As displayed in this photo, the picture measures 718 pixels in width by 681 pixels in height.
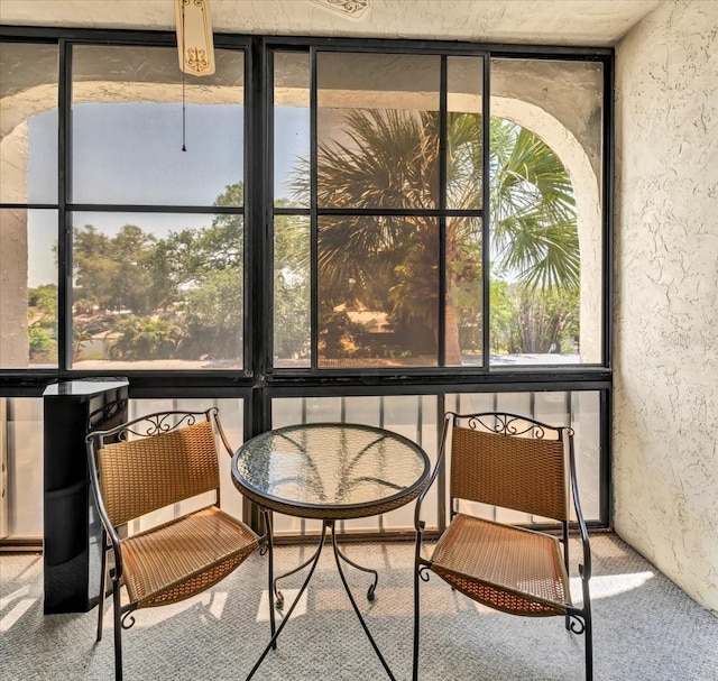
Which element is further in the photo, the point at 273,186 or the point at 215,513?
the point at 273,186

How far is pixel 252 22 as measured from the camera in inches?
80.0

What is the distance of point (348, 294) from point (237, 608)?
1.57 metres

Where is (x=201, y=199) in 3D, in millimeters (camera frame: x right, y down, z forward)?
(-855, -766, 2152)

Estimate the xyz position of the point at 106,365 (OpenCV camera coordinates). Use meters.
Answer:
(-1.35, 0.13, 2.12)

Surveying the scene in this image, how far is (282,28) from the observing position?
81.4 inches

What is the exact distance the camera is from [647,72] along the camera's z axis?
6.61ft

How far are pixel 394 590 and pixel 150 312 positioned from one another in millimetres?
1873

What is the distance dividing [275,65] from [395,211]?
3.34 ft

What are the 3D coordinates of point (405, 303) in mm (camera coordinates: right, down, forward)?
(258, -205, 2203)

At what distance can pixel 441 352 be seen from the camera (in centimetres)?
222

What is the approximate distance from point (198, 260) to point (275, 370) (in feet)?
2.40

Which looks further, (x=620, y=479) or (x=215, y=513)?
(x=620, y=479)

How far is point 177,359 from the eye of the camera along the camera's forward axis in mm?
2170

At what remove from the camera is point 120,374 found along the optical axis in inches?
82.7

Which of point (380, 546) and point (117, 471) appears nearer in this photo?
point (117, 471)

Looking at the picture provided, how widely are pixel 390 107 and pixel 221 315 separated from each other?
147cm

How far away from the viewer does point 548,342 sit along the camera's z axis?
2.33 meters

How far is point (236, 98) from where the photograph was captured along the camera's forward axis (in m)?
2.14

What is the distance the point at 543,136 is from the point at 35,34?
2.77 metres

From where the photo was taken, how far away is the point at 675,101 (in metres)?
1.86
